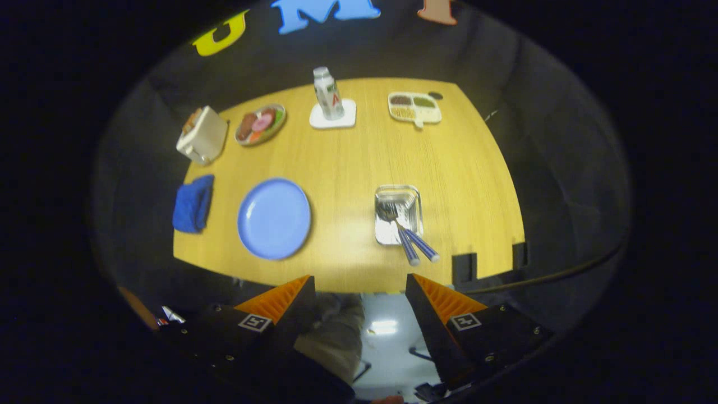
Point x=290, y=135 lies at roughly 19.0 inches from the camera.
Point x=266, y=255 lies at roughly 15.0 inches from the camera.
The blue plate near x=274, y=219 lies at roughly 16.2 inches from the camera.
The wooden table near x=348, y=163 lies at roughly 17.3 inches from the camera.
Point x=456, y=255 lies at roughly 13.9 inches from the camera.
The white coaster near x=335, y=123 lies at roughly 18.6 inches from the camera.
